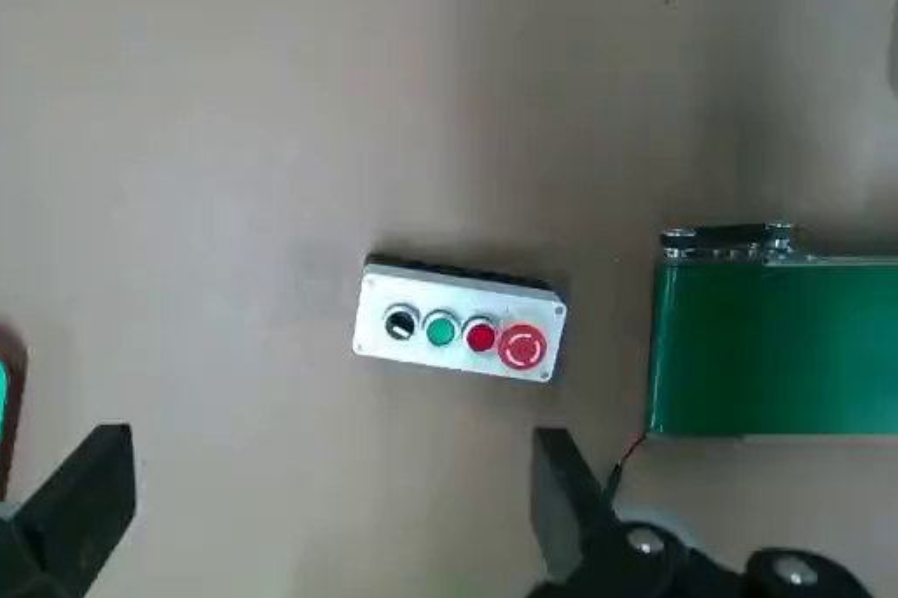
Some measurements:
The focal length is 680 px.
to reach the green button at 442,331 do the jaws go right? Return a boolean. true
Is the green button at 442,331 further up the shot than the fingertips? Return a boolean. true
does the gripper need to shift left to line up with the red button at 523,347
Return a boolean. false
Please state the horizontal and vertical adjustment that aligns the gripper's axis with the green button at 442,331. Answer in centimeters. 5.8 cm right, 9.1 cm down
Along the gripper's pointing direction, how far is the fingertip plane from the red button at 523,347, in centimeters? 37.8 cm
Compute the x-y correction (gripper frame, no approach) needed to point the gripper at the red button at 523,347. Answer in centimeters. 12.2 cm right, 10.1 cm down
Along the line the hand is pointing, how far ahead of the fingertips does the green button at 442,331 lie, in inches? 15.3 in
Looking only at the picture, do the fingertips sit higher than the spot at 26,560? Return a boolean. true
